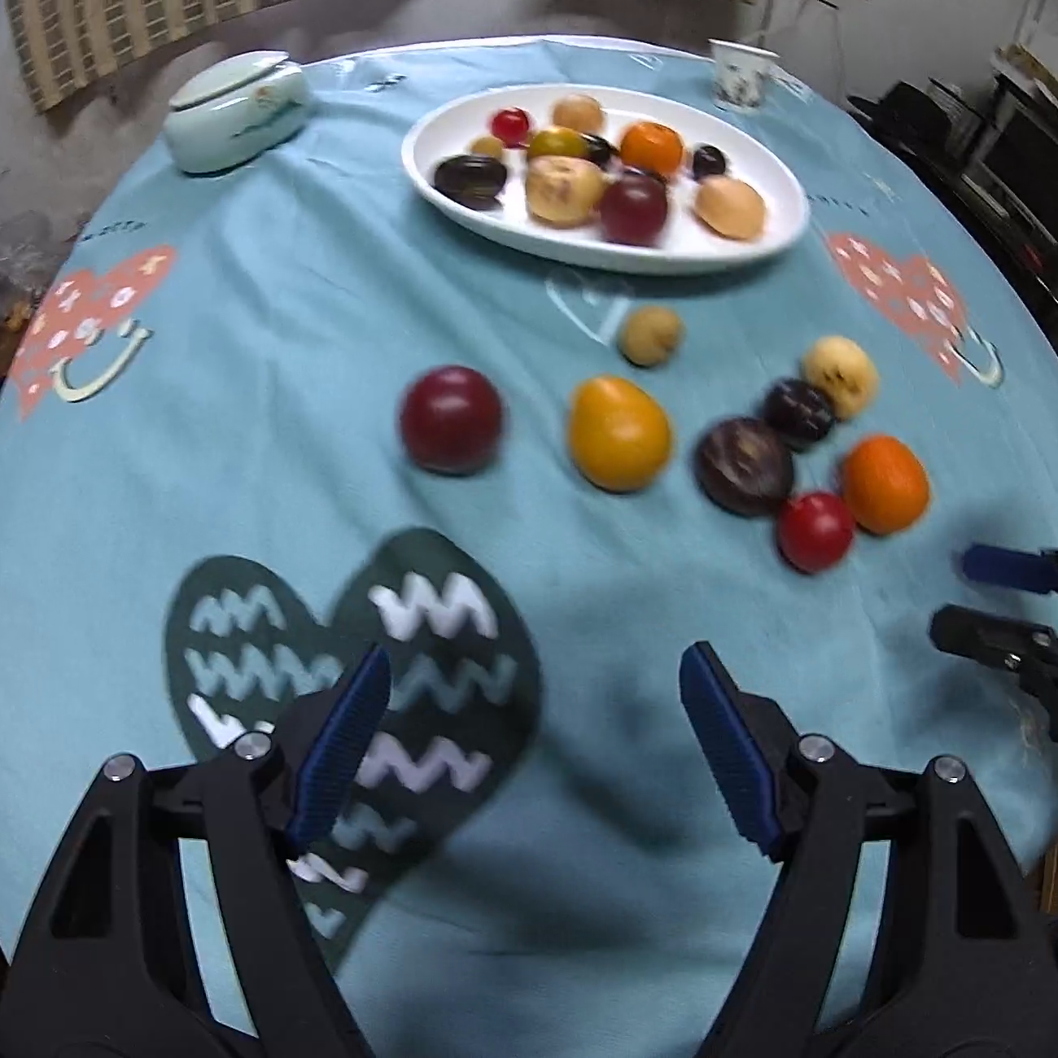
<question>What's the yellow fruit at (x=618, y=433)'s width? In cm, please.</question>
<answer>About 4.1 centimetres, judging by the image.</answer>
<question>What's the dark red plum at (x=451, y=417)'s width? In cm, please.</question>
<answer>About 3.6 centimetres, judging by the image.</answer>
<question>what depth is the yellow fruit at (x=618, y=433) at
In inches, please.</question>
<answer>Looks like 6.5 inches.</answer>
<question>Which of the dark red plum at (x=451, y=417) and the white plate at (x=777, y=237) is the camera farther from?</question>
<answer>Probably the white plate.</answer>
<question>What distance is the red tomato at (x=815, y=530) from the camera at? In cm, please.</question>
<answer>I'd say 16.0 centimetres.</answer>
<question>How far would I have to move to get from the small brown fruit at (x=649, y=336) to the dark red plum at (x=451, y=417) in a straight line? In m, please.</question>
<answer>Straight line: 0.094 metres.</answer>
